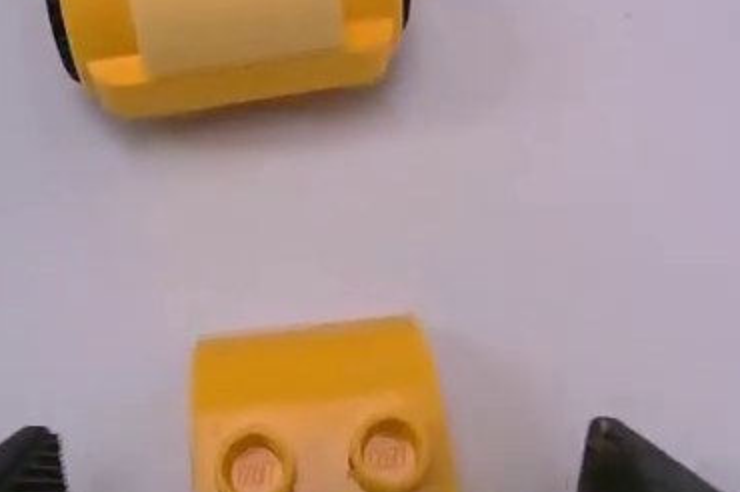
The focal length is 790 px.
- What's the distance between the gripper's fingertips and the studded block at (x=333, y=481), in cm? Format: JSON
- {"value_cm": 0.5}
